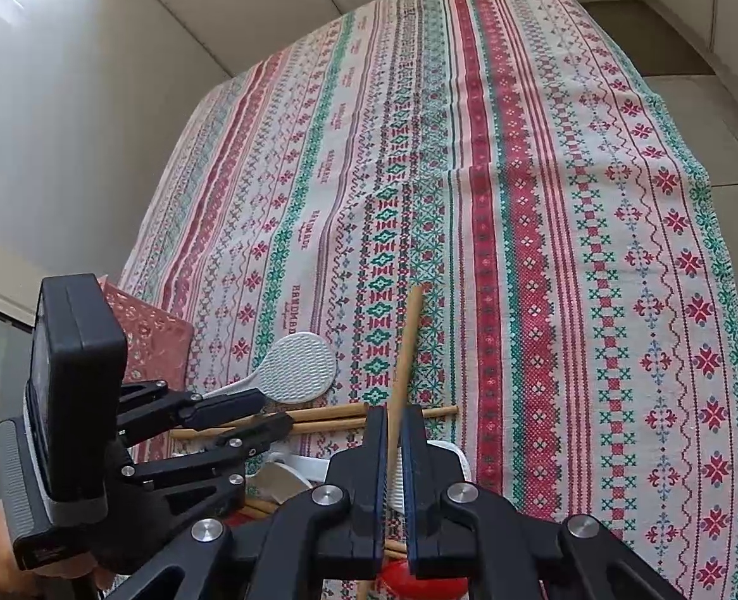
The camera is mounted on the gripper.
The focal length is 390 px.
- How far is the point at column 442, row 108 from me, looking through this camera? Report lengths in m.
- Around 0.303 m.
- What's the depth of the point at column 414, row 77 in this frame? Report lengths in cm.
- 33.8 cm or so.
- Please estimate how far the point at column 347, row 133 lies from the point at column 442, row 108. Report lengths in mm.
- About 93 mm apart.
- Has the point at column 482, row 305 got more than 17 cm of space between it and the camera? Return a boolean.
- True
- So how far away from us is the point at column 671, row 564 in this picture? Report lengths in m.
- 0.114 m, roughly.
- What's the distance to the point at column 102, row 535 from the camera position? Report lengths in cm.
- I'd say 10.9 cm.
